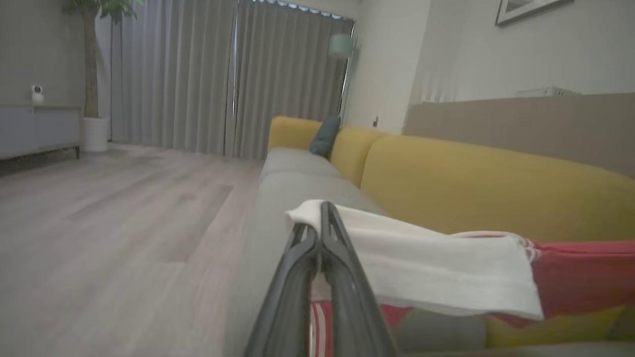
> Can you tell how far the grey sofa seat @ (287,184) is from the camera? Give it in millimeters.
1142 millimeters
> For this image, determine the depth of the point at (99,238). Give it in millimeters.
1081 millimeters
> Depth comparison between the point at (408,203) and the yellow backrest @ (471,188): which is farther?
The point at (408,203)
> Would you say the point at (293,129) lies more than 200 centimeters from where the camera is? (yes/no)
Yes
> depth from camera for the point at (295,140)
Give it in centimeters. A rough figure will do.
261 centimeters
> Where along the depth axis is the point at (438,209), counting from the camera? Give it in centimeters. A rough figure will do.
80 centimeters
